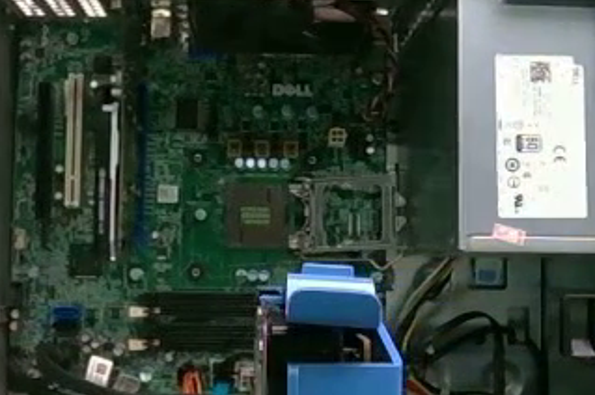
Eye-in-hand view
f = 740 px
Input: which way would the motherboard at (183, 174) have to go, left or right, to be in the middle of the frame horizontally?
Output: right
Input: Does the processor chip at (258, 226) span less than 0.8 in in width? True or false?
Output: False.
